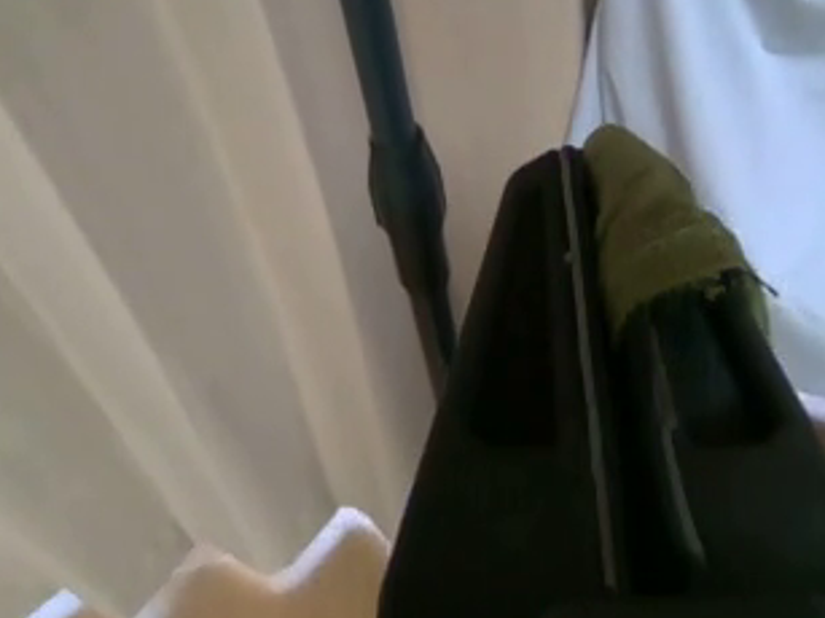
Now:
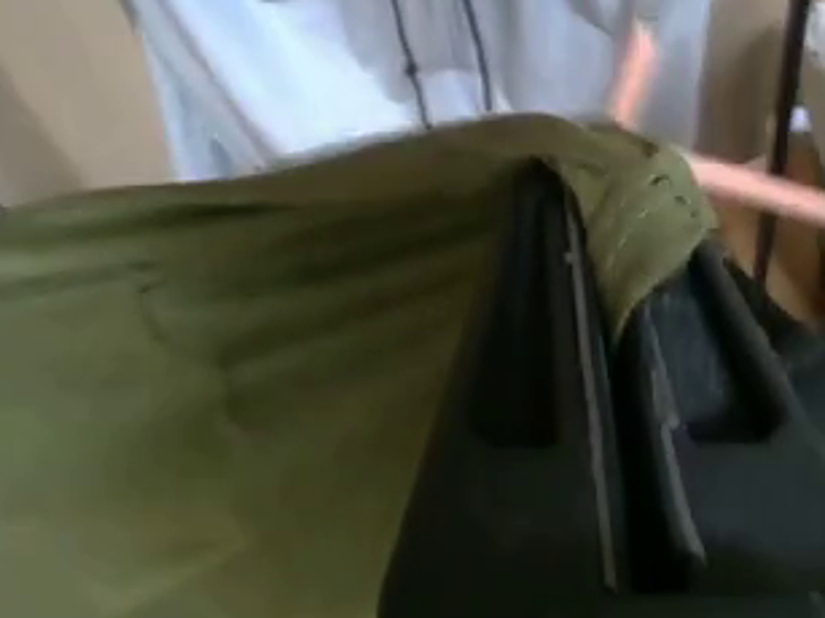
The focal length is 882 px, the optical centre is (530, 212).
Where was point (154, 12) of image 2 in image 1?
[634, 29]
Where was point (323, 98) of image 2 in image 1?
[799, 183]
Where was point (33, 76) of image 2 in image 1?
[440, 61]
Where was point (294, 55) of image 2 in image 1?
[781, 121]
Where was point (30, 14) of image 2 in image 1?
out of view
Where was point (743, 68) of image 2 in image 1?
out of view
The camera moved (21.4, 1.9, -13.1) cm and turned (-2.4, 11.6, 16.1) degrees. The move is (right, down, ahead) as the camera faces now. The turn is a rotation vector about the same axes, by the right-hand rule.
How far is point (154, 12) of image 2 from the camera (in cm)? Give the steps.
In image 1: (634, 29)
Lens distortion: small
Corrected for the turn = (634, 29) rotated by (2.4, -11.6, -16.1) degrees = (396, -7)
Disparity in x = 396 − 154 = 242 px
Pixels from centre = 396 − 530 = -134 px
Depth = (focal length × move right − pixels from centre × move ahead) / disparity = (882 × 21.4 − (-134) × (-13.1)) / 242 = (18874.8 − 1755.4) / 242 = 17119.4 / 242 = 70.7 cm
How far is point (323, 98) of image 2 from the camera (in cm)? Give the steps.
In image 1: (799, 183)
Lens distortion: small
Corrected for the turn = (799, 183) rotated by (2.4, -11.6, -16.1) degrees = (593, 101)
Disparity in x = 593 − 323 = 270 px
Pixels from centre = 593 − 530 = 63 px
Depth = (focal length × move right − pixels from centre × move ahead) / disparity = (882 × 21.4 − 63 × (-13.1)) / 270 = (18874.8 − (-825.3)) / 270 = 19700.1 / 270 = 73.0 cm
